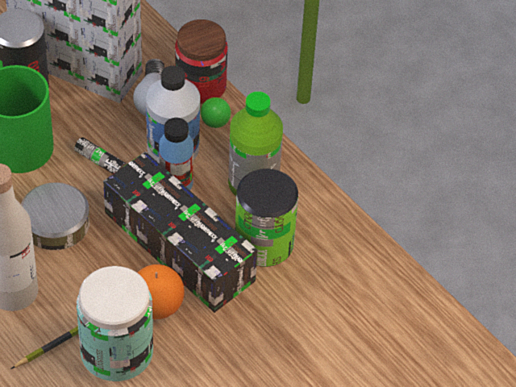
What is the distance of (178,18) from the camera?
3.580m

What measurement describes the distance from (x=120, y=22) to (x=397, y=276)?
47.0cm

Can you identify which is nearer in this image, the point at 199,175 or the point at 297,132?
the point at 199,175

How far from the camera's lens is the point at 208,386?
205.7 cm

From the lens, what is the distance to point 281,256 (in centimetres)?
215.1

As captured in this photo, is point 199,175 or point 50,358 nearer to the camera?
point 50,358

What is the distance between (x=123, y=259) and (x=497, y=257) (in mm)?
1246

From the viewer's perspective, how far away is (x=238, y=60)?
11.539ft

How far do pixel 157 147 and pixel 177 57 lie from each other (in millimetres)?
124

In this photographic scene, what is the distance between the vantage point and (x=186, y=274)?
2.116 meters

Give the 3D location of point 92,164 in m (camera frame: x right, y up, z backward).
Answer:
(-0.212, 0.038, -2.249)

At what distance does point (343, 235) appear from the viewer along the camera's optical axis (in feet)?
7.201

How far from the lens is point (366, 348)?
209.6 centimetres

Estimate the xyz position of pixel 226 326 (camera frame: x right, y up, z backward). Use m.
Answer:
(-0.037, -0.160, -2.108)

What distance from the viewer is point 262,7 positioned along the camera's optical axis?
3.605 m

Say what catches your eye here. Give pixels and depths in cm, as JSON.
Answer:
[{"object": "jar", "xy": [203, 56], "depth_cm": 223.8}, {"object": "bottle", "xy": [172, 105], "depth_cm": 216.5}]

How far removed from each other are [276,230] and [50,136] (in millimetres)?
333

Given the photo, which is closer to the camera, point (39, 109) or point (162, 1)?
point (39, 109)
